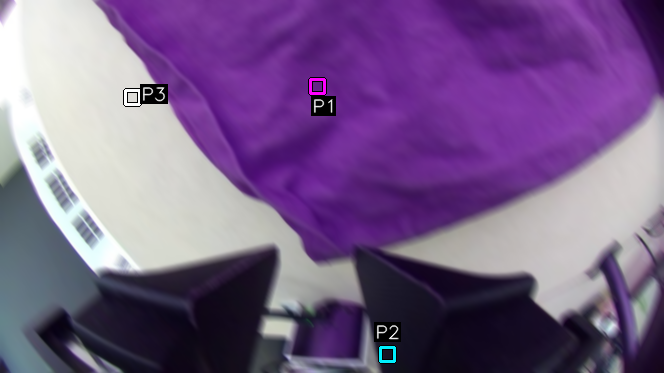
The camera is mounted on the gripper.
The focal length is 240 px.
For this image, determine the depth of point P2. 68 mm.
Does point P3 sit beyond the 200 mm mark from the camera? No.
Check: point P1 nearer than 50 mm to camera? No.
